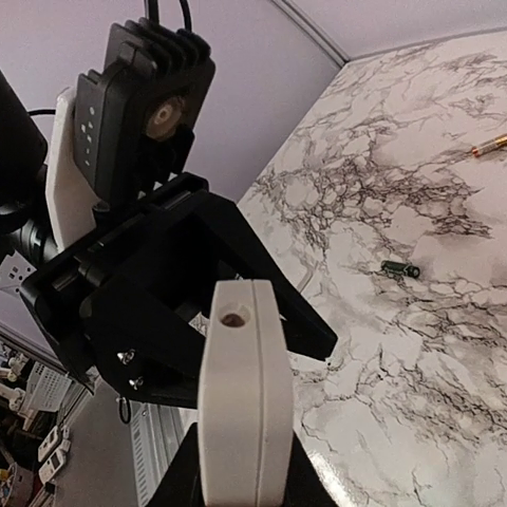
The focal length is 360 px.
- Suppose a robot labels objects in order along a horizontal pass, and the gold battery at x=500, y=142 gets an earlier label than the green battery at x=392, y=268. Did it start at the left or right?
A: right
B: left
- A: right
- If a robot misplaced the green battery at x=392, y=268 onto the gold battery at x=500, y=142's location, which direction in the image fixes it, left or right?
A: right
B: left
- B: left
